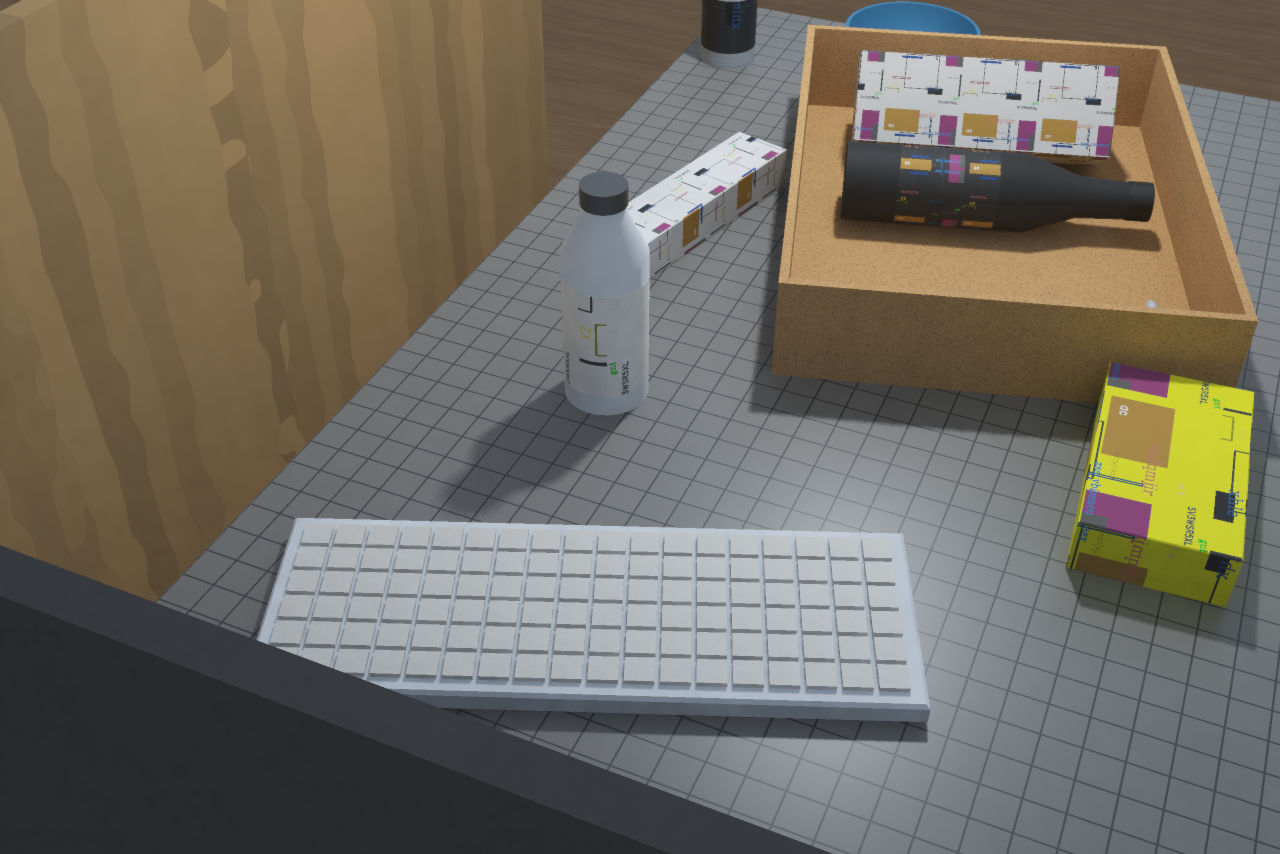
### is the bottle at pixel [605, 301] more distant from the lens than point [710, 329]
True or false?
false

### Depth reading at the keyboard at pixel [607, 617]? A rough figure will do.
30 inches

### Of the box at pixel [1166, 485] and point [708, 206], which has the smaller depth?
the box at pixel [1166, 485]

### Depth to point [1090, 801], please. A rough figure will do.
28 inches

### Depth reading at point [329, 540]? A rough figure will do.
32 inches

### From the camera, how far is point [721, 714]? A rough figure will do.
29 inches

